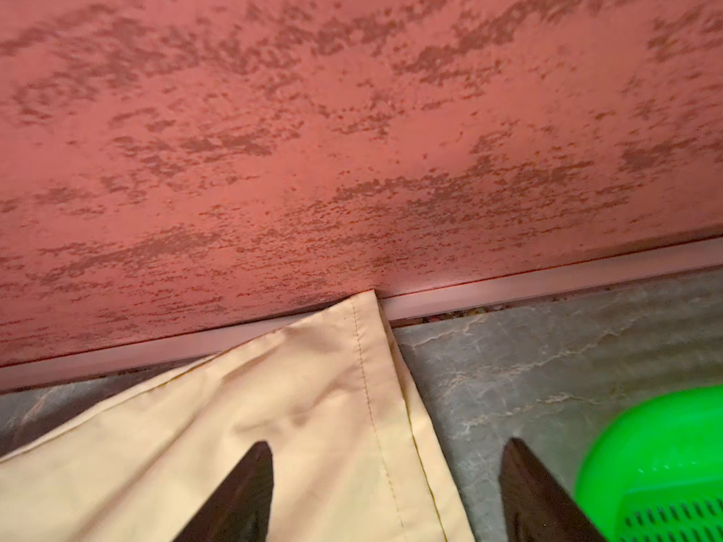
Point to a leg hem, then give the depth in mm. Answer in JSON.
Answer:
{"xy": [374, 388], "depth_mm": 274}

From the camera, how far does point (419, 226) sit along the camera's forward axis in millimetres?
227

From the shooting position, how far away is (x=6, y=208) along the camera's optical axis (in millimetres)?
180

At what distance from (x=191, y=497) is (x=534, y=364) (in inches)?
10.27

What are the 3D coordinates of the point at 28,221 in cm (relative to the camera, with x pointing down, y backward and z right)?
(-2.3, -19.0, -16.3)

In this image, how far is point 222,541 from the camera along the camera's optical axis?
0.070m

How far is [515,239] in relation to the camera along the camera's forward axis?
25.4 cm

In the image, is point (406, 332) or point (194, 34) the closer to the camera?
point (194, 34)

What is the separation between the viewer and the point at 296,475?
10.66 inches

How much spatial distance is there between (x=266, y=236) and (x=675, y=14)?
20.6 centimetres

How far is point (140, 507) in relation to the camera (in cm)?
28.5

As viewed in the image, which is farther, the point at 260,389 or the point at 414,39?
the point at 260,389

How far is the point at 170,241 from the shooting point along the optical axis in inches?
8.52

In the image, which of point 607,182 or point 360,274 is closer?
point 607,182

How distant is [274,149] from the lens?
16.2 cm

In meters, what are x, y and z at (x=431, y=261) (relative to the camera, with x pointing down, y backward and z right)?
(-0.007, -0.272, 0.052)

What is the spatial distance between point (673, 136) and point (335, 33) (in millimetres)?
177

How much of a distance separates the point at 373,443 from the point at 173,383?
0.527 feet
